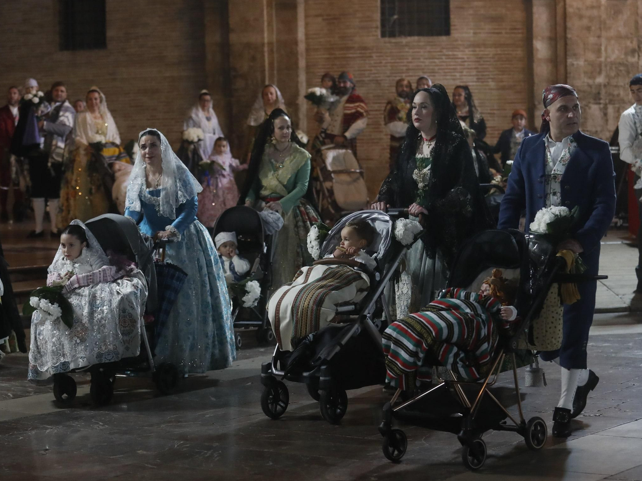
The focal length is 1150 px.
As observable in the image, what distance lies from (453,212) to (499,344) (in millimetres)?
1396

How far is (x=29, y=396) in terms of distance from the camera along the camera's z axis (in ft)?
24.9

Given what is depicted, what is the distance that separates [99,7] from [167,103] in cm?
219

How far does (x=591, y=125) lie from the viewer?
18150 mm

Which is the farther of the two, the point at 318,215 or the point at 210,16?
the point at 210,16

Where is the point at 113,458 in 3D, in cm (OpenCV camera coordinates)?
(-102, 108, 569)

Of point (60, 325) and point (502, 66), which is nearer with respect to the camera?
point (60, 325)

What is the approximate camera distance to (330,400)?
6.33 meters

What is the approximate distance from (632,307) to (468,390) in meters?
4.87

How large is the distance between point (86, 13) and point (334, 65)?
464cm

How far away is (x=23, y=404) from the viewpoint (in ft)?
24.0

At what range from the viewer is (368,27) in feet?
61.9

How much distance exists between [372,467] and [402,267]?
1.90 m

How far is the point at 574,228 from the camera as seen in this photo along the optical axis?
5.95 metres

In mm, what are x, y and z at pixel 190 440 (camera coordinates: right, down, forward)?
(-687, 1052, 6050)

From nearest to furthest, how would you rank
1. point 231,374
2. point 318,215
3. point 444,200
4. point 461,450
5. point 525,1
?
point 461,450
point 444,200
point 231,374
point 318,215
point 525,1

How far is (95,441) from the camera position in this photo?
20.1ft

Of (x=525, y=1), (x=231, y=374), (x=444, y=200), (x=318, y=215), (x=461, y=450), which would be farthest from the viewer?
(x=525, y=1)

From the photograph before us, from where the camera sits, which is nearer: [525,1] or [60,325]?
[60,325]

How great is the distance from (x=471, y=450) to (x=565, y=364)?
996 millimetres

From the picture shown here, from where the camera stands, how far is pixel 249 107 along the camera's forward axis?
1834cm

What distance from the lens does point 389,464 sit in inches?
212

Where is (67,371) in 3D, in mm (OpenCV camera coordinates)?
(-1564, 809, 7114)
